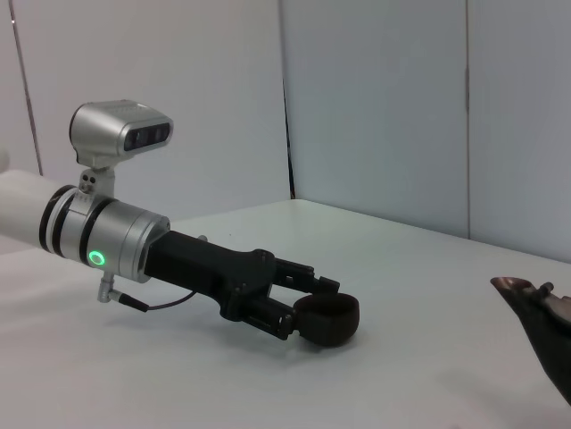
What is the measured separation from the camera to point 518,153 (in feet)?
1.901

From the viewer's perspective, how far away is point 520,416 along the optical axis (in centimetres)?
31.4

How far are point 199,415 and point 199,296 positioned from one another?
206 mm

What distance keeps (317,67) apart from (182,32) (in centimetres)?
21.0

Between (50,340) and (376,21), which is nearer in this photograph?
(50,340)

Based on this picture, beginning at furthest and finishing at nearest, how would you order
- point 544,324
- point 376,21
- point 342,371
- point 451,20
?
point 376,21 → point 451,20 → point 342,371 → point 544,324

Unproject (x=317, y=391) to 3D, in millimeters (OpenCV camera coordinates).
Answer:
(17, 115, 355)

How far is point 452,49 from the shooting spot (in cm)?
62.2

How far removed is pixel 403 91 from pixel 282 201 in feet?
1.103

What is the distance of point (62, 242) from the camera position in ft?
1.363

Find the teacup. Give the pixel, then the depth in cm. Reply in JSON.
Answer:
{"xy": [328, 320], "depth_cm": 39.8}

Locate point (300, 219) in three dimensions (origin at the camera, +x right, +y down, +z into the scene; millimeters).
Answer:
(14, 6, 825)

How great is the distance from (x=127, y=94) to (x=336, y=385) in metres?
0.589

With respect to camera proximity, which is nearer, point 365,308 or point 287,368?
point 287,368

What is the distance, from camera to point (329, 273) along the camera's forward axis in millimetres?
577

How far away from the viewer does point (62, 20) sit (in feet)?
2.414

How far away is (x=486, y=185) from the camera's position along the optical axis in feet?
2.045

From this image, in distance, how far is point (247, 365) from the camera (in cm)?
39.5
